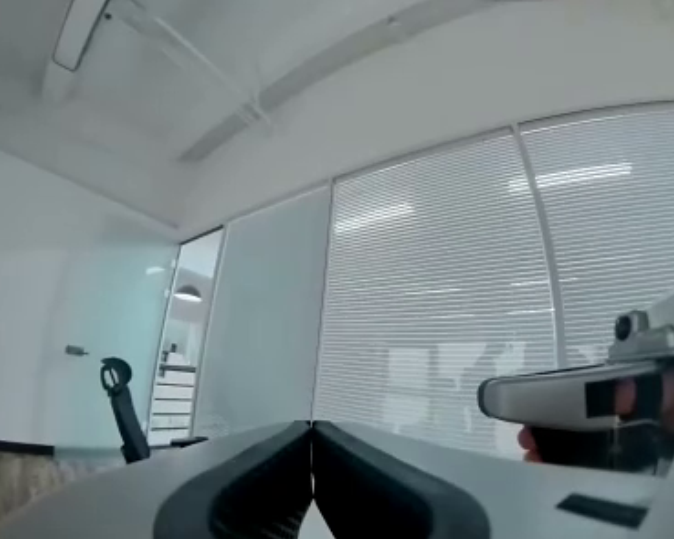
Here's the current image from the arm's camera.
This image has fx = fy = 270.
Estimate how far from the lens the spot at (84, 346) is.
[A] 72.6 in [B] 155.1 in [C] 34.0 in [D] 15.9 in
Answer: [A] 72.6 in
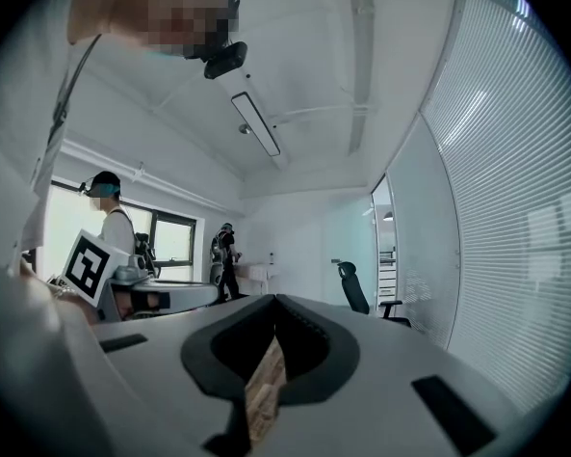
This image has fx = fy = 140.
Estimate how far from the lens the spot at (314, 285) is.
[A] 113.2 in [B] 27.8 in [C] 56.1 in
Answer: [A] 113.2 in
